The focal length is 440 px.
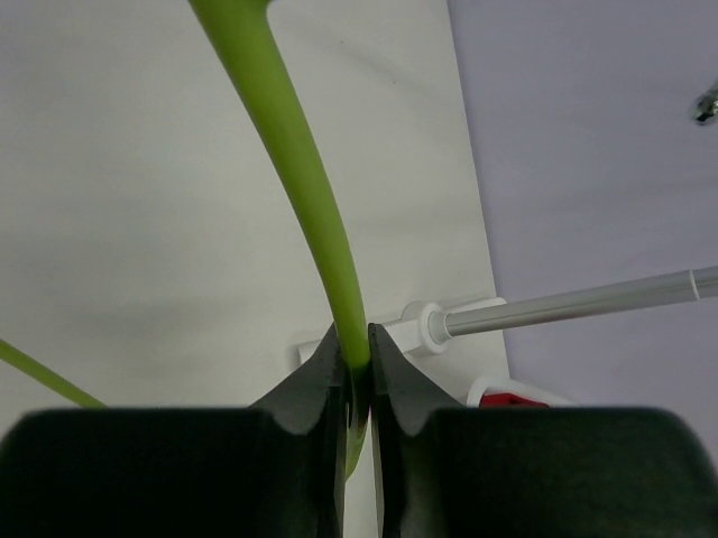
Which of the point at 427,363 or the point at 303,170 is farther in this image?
the point at 427,363

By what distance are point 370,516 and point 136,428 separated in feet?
1.33

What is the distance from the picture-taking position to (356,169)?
44.9 cm

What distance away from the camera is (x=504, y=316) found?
410 mm

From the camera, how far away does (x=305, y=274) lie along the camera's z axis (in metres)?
0.38

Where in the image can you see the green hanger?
(303, 168)

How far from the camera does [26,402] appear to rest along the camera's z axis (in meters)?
0.22

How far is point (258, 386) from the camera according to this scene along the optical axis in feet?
1.06

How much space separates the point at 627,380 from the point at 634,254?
0.522 ft

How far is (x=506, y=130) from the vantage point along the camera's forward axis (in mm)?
641

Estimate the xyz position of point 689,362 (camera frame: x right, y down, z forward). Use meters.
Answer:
(0.382, 0.104, 0.509)

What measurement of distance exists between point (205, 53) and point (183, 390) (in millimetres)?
250

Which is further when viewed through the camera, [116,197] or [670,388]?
[670,388]

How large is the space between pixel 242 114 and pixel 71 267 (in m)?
0.18

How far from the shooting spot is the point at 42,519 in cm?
2.9

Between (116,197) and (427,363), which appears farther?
(427,363)

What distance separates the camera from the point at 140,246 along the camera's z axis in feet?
0.90

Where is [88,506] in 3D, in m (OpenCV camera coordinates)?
(-0.019, 0.016, 0.030)
